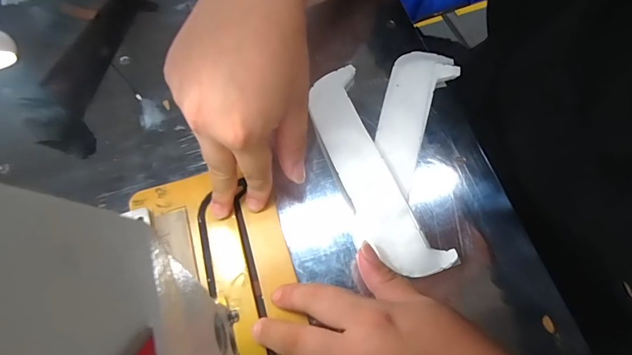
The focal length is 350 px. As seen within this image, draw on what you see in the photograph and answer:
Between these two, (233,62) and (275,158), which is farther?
(275,158)

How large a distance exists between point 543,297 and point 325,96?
287mm

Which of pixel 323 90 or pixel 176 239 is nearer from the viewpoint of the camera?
pixel 176 239

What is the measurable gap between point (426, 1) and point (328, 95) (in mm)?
465

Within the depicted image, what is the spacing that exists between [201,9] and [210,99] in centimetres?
6.0

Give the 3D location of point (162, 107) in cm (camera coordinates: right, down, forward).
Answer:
(-14.6, -6.7, 32.8)

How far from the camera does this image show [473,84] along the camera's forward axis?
329mm

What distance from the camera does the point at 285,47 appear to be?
0.682 ft

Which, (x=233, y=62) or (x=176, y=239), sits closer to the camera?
(x=233, y=62)

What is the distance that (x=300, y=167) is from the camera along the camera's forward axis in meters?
0.261

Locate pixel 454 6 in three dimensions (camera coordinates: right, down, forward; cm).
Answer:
(27.8, -34.4, 69.5)

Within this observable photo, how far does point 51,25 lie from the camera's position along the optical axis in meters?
0.343

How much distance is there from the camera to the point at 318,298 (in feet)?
0.717

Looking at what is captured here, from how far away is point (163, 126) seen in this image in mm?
322

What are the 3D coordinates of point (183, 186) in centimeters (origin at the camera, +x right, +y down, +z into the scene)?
(-11.3, 0.7, 29.4)

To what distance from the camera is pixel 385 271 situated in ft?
0.775

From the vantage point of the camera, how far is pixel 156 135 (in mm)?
321

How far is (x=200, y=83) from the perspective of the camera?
20.6 cm

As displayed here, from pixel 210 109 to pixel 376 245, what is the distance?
0.153m

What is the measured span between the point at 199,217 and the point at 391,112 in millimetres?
189

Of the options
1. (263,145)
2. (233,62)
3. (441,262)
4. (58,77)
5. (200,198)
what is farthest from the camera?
(58,77)

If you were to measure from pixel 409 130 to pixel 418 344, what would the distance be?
0.579ft

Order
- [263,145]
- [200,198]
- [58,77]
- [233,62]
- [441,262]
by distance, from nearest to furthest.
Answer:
[233,62], [263,145], [441,262], [200,198], [58,77]
